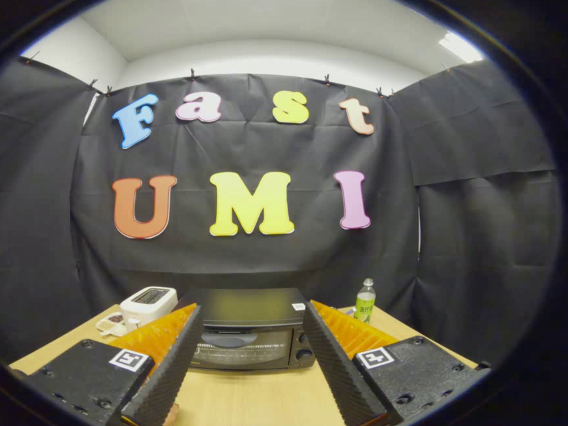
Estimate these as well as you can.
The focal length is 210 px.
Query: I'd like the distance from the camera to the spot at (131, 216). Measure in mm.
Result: Its depth is about 729 mm.
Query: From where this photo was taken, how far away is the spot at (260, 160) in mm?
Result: About 911 mm.
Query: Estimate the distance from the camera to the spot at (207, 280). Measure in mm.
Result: 756 mm, roughly.
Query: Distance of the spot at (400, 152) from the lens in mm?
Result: The camera is 1036 mm from the spot at (400, 152).
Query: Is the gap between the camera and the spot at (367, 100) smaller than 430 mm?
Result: nope
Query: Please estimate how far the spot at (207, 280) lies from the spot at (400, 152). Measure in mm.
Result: 1255 mm
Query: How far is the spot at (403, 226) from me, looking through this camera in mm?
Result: Maybe 979 mm.
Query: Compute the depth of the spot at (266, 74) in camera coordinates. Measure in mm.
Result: It's roughly 973 mm from the lens.
